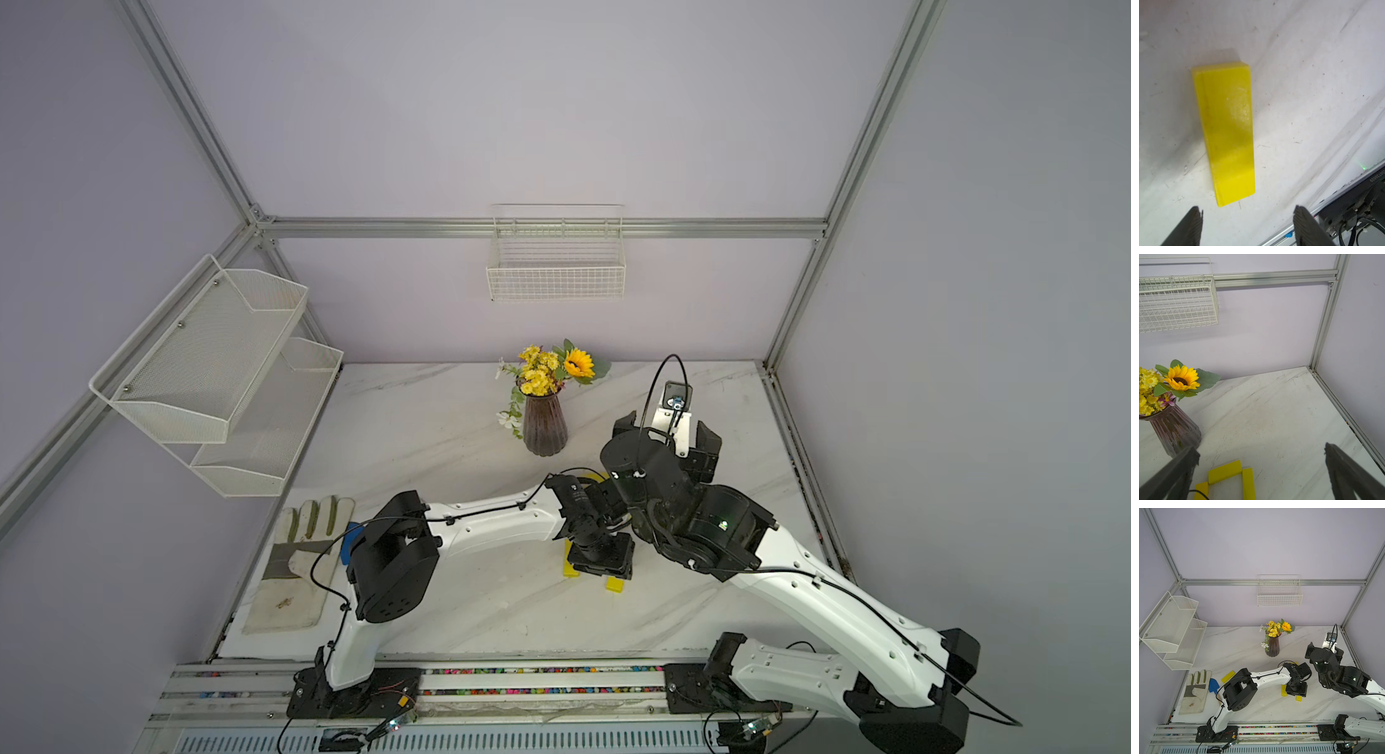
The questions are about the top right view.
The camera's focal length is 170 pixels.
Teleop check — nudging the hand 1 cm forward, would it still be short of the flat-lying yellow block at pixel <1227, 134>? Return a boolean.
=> True
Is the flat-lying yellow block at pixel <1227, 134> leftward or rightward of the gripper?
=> Left.
